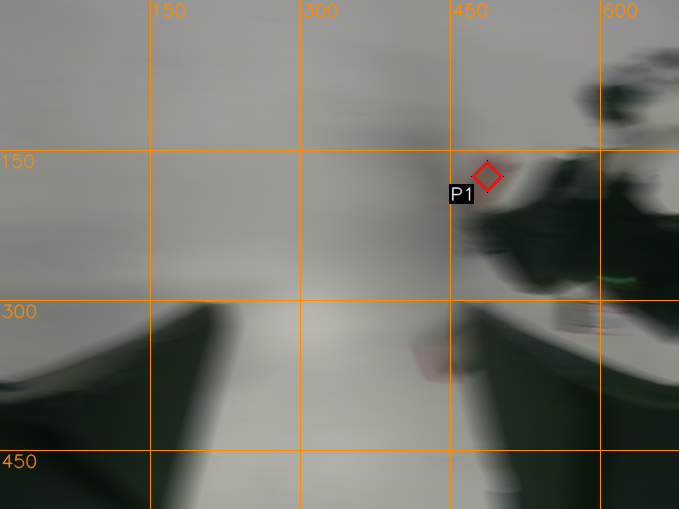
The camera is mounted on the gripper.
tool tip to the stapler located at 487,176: 25.7 cm.
